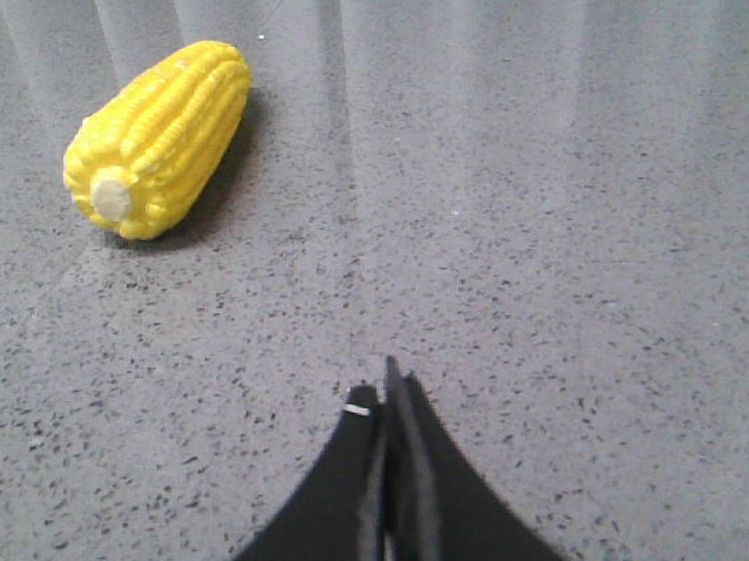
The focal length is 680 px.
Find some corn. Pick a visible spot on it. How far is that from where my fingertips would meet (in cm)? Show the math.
Where the fingertips would meet: pixel (393, 435), depth ≈ 11.7 cm
Corn: pixel (140, 158), depth ≈ 24.6 cm
Forward = object depth − fingertip depth = 24.6 − 11.7 = 12.9 cm
Right of the fingertips ≈ -8.8 cm
Down from the fingertips ≈ -6.5 cm
Straight-line distance = √(forward² + right² + down²) = √(12.9² + (-8.8)² + (-6.5)²) = 16.9 cm
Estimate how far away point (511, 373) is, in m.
0.20
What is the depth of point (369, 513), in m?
0.08
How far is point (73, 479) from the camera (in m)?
0.18
